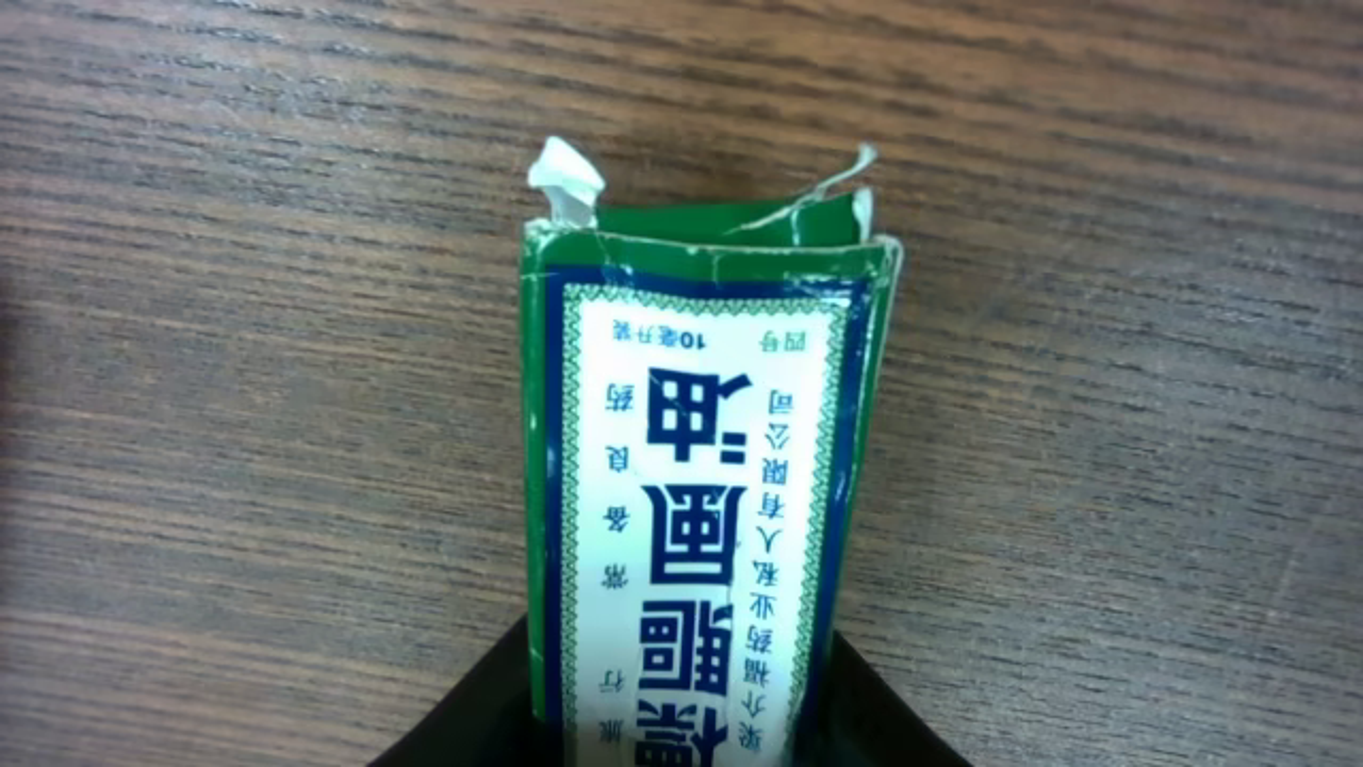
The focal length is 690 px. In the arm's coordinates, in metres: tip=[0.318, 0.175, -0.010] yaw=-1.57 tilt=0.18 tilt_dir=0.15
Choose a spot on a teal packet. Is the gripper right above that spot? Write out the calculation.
Teal packet: pixel (708, 307)
Where the gripper would land: (674, 622)
Offset right in the image ≈ 0.004 m
Offset up in the image ≈ 0.049 m
Image right, in the arm's axes = (cos(yaw), sin(yaw)) = (cos(-1.57), sin(-1.57)) = (0.001, -1.000)
Image up, in the arm's axes = (-sin(yaw), cos(yaw)) = (1.000, 0.001)
Move = offset right × image right + offset up × image up = 0.004 × (0.001, -1.000) + 0.049 × (1.000, 0.001) = (0.049, -0.004) m
New position = tip + move = (0.318, 0.175) + (0.049, -0.004) = (0.367, 0.171) m
Length of the move = √(0.049² + (-0.004)²) = 0.049 m
Lined up (within 0.02 m)? 0.049 ≥ 0.02, so no
